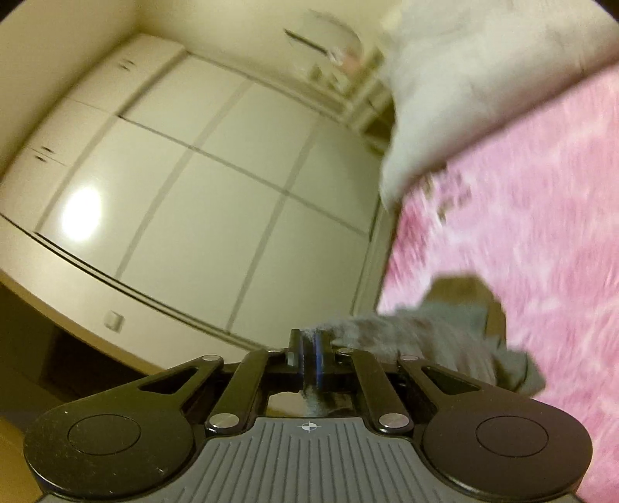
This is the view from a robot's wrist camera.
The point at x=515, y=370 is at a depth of 28.9 cm.
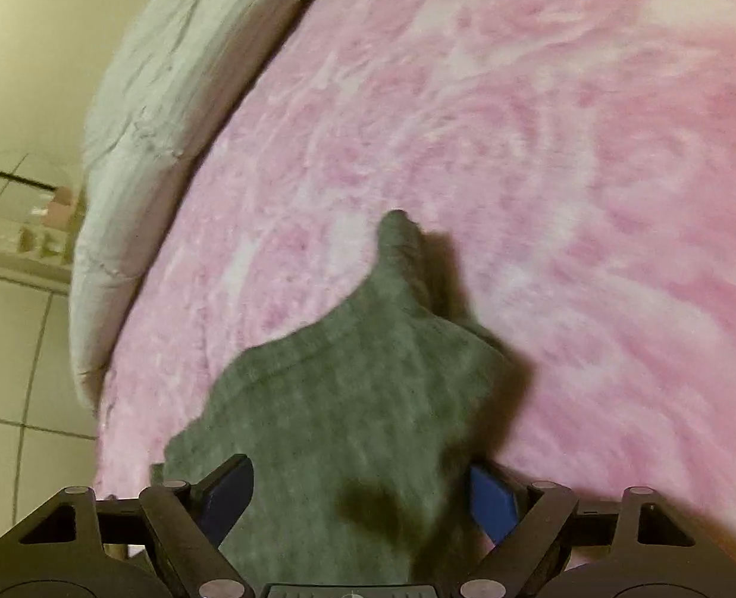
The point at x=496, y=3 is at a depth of 20.7 cm.
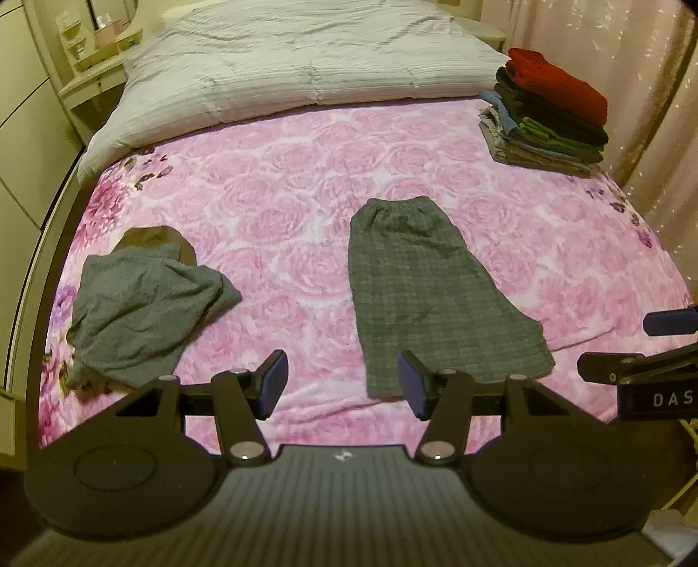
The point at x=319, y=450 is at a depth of 6.1 cm.
